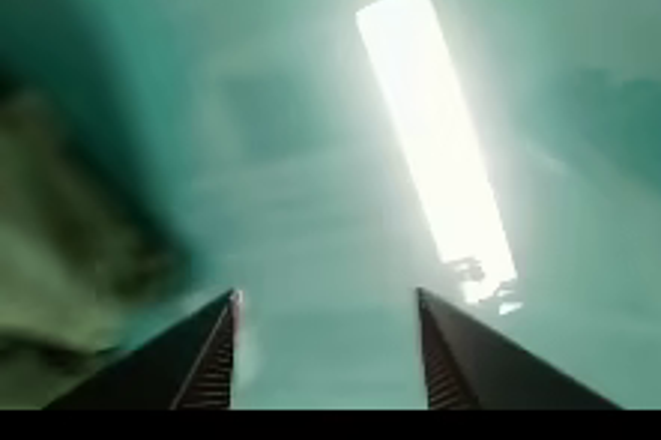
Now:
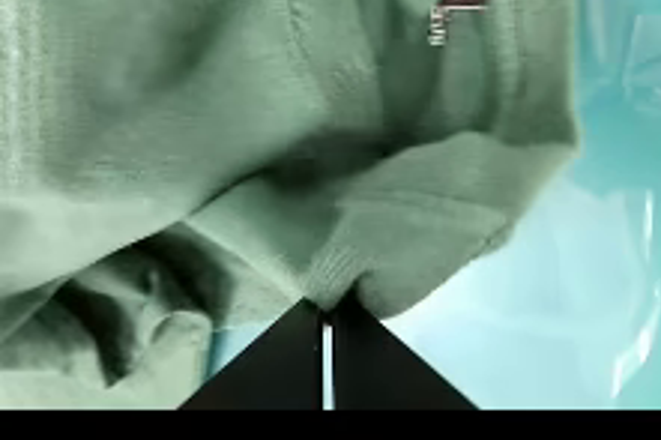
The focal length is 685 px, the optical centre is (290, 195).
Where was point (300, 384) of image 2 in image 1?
on the gripper
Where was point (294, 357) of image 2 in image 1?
on the gripper
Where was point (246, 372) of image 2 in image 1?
on the gripper
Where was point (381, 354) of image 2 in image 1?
on the gripper
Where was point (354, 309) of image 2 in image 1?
on the gripper
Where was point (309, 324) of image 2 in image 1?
on the gripper
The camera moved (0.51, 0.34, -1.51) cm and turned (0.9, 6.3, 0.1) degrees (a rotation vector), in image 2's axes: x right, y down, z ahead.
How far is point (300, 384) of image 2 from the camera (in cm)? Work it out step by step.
Same point in image 1: it moves with the camera, so can't triangulate
Depth ≈ 11.9 cm
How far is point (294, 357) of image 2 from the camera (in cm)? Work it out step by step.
Same point in image 1: it moves with the camera, so can't triangulate
Depth ≈ 12.5 cm
